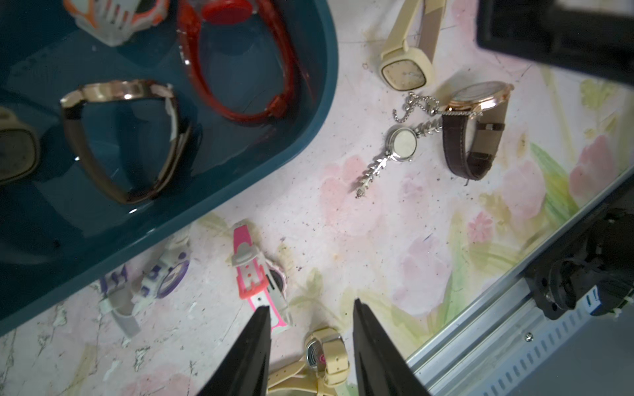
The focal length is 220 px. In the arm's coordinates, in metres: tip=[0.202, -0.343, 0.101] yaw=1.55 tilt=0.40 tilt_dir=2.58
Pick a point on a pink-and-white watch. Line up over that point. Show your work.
Pink-and-white watch: at (257, 270)
Where the gripper would land: (289, 244)
Gap right in the picture ≈ -0.024 m
Gap up in the picture ≈ -0.003 m
Picture right, in the arm's axes = (cos(yaw), sin(yaw)) = (cos(1.55), sin(1.55)) = (0.021, 1.000)
Picture up, in the arm's axes = (-sin(yaw), cos(yaw)) = (-1.000, 0.021)
Move = gap right · picture right + gap up · picture up = -0.024 · (0.021, 1.000) + (-0.003) · (-1.000, 0.021) = (0.002, -0.024) m
Goal = tip + move = (0.202, -0.343) + (0.002, -0.024) = (0.204, -0.367) m
Distance to move = √(0.002² + (-0.024)²) = 0.024 m
Lined up before moving (within 0.02 m)? 0.024 ≥ 0.02, so no
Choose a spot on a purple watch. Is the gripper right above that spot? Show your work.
Purple watch: at (165, 278)
Where the gripper would land: (289, 244)
Gap right in the picture ≈ -0.080 m
Gap up in the picture ≈ -0.005 m
Picture right, in the arm's axes = (cos(yaw), sin(yaw)) = (cos(1.55), sin(1.55)) = (0.021, 1.000)
Picture up, in the arm's axes = (-sin(yaw), cos(yaw)) = (-1.000, 0.021)
Move = gap right · picture right + gap up · picture up = -0.080 · (0.021, 1.000) + (-0.005) · (-1.000, 0.021) = (0.003, -0.080) m
Goal = tip + move = (0.202, -0.343) + (0.003, -0.080) = (0.205, -0.423) m
Distance to move = √(0.003² + (-0.080)²) = 0.080 m
Lined up (within 0.02 m)? 0.080 ≥ 0.02, so no
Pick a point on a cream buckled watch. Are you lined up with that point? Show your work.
Cream buckled watch: at (326, 347)
Where the gripper would land: (289, 244)
Gap right in the picture ≈ 0.020 m
Gap up in the picture ≈ -0.058 m
Picture right, in the arm's axes = (cos(yaw), sin(yaw)) = (cos(1.55), sin(1.55)) = (0.021, 1.000)
Picture up, in the arm's axes = (-sin(yaw), cos(yaw)) = (-1.000, 0.021)
Move = gap right · picture right + gap up · picture up = 0.020 · (0.021, 1.000) + (-0.058) · (-1.000, 0.021) = (0.058, 0.019) m
Goal = tip + move = (0.202, -0.343) + (0.058, 0.019) = (0.260, -0.324) m
Distance to move = √(0.058² + 0.019²) = 0.061 m
Lined up (within 0.02 m)? 0.061 ≥ 0.02, so no
